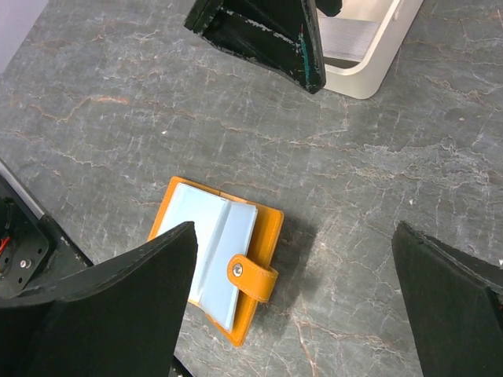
How far must I push the gripper forward so the fingertips line up with the orange cover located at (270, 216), in centimeters? 6.5
Say whether the arm needs to shift left or right to align with the orange cover. left
